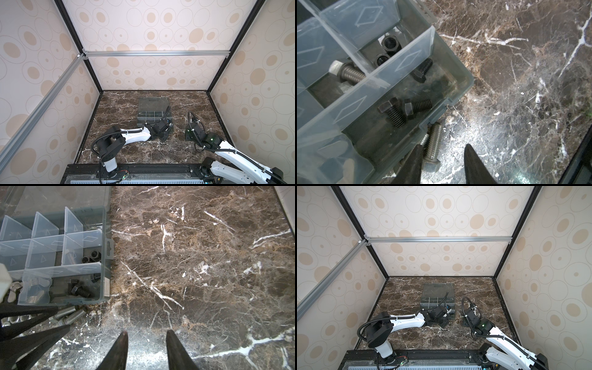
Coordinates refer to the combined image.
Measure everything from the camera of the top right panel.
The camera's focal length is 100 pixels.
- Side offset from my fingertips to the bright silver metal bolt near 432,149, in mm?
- left: 12 mm
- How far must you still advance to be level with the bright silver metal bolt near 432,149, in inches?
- 0.9 in
